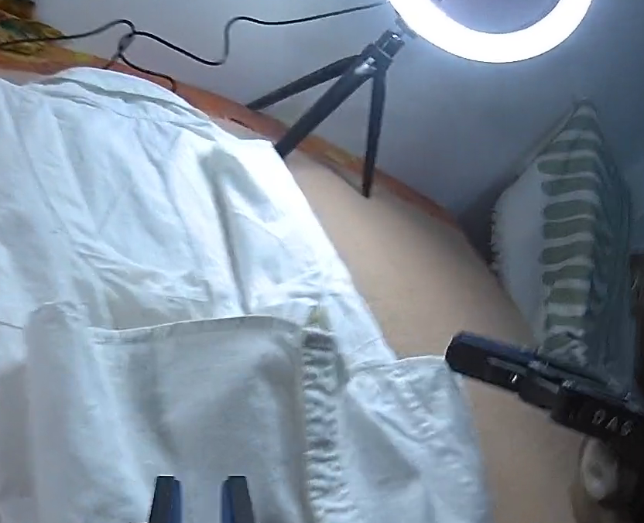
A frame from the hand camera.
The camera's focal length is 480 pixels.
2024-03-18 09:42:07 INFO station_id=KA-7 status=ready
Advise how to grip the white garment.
Pinch a loose edge or fold of the fabric gently and lift it slowly so it doesn't snag.
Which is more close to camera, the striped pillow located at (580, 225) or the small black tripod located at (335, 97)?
small black tripod
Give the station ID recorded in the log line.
KA-7
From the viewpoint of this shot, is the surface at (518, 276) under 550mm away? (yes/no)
No
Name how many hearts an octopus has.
An octopus has three hearts.
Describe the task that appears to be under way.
A white garment seems to be being folded or arranged with grippers.
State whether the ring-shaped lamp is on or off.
switched on
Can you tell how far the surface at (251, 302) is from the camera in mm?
262
